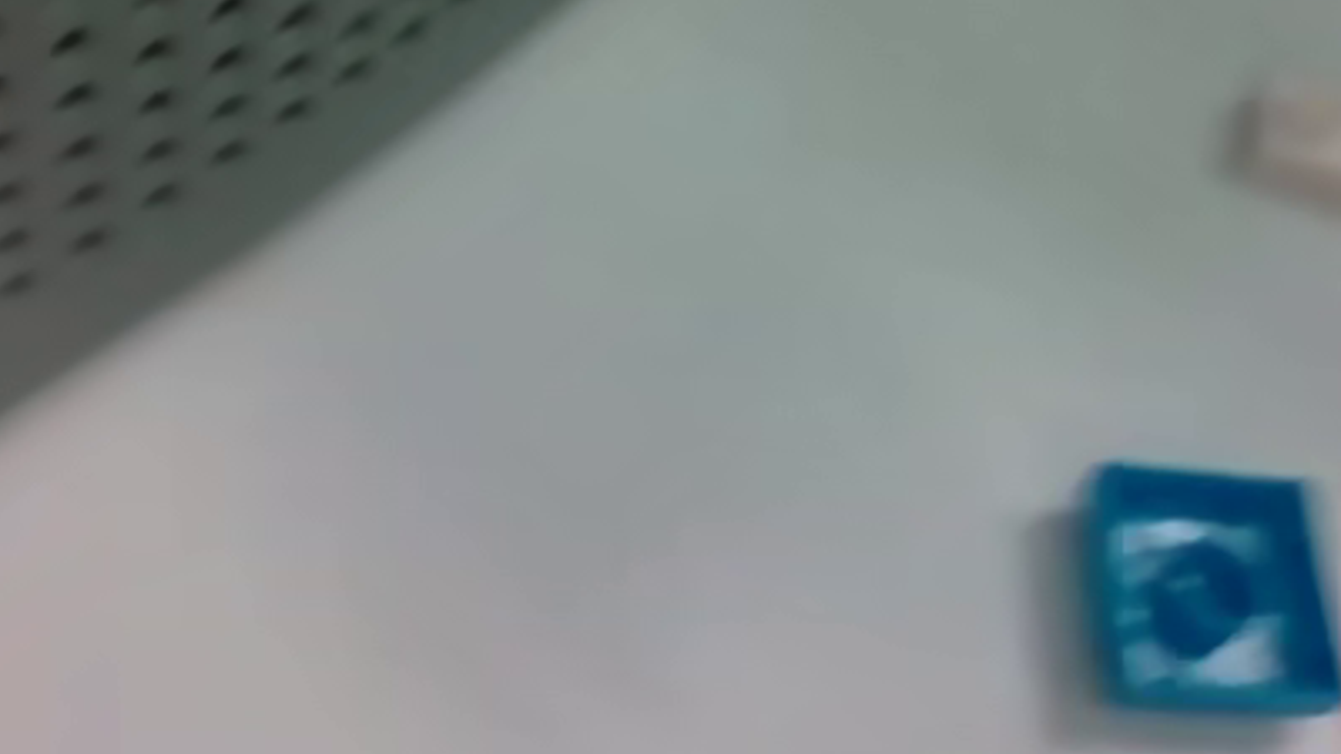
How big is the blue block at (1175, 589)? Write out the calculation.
Real span ≈ 3.4 cm
Edges: (1084, 589), (1325, 589)
Span in pixels = 1325 − 1084 = 241 px
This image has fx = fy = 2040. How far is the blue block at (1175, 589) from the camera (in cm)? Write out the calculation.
Distance from the camera = focal length × real span / span in pixels = 2040 × 3.4 / 241 = 28.8 cm
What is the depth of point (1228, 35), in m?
0.360
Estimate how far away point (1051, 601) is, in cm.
28.9
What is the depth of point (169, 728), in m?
0.255
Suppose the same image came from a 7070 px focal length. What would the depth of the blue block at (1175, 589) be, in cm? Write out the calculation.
Distance from the camera = focal length × real span / span in pixels = 7070 × 3.4 / 241 = 99.7 cm
